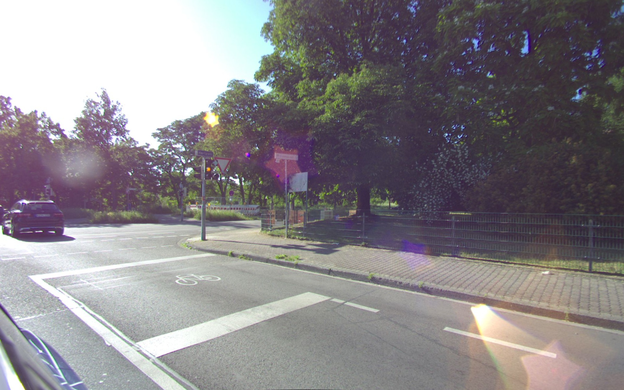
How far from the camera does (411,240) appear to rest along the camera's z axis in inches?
357

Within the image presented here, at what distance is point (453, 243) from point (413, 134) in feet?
19.1

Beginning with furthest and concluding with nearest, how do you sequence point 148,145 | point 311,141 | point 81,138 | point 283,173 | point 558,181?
point 148,145, point 81,138, point 311,141, point 283,173, point 558,181

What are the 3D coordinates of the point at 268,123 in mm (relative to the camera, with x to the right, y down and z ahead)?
(-1601, -2839, 13522)

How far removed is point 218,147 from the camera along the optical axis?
1393 cm

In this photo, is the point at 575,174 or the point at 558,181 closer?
the point at 575,174

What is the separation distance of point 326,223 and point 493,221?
5715mm

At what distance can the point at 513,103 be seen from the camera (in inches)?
448

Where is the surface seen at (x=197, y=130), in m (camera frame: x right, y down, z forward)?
(-16.07, -8.99, 47.48)

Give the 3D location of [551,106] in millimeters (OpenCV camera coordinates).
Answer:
(7811, -2724, 10364)

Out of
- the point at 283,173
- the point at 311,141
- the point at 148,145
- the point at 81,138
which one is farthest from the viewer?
the point at 148,145

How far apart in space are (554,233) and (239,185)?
5481 cm

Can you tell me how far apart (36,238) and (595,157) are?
17.9 metres

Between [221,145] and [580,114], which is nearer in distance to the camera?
[580,114]

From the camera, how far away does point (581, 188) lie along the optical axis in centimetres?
804

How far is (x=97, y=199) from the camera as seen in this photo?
52989 mm

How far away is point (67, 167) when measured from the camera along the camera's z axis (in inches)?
1577

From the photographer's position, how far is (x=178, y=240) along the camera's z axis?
1153 cm

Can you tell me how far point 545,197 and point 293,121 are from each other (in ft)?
29.9

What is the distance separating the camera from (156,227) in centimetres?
1823

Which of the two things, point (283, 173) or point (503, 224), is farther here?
point (283, 173)

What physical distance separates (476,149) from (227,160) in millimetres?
9618

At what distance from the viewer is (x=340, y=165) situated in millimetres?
13782
